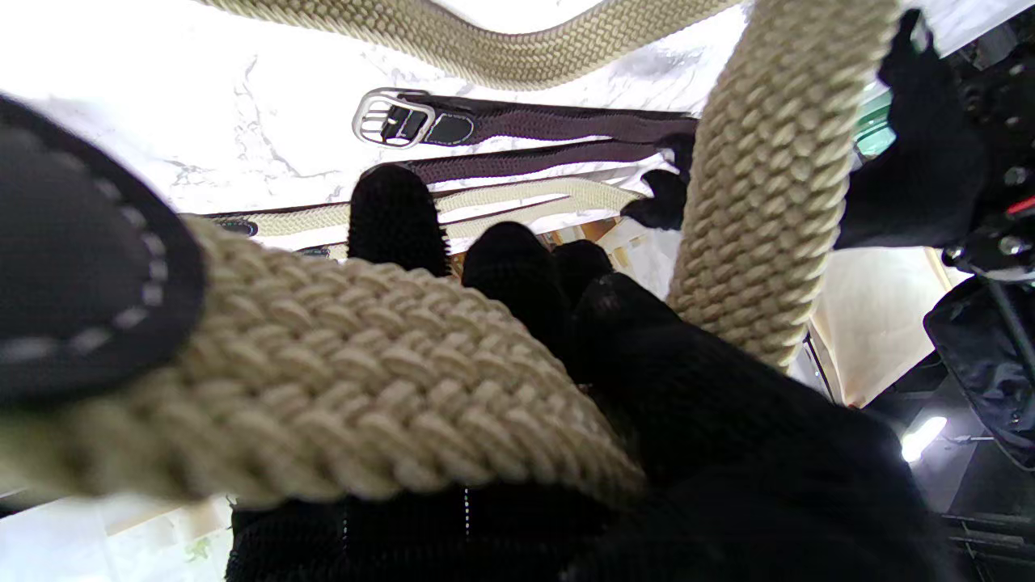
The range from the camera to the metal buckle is 25 centimeters.
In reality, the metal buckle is 5 centimeters wide.
